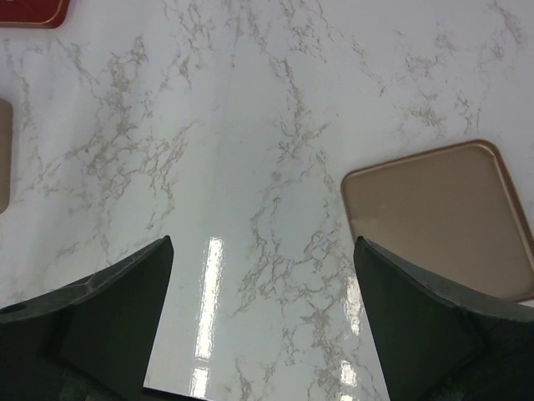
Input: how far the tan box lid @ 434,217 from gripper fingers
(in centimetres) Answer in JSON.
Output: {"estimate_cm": 30.5}
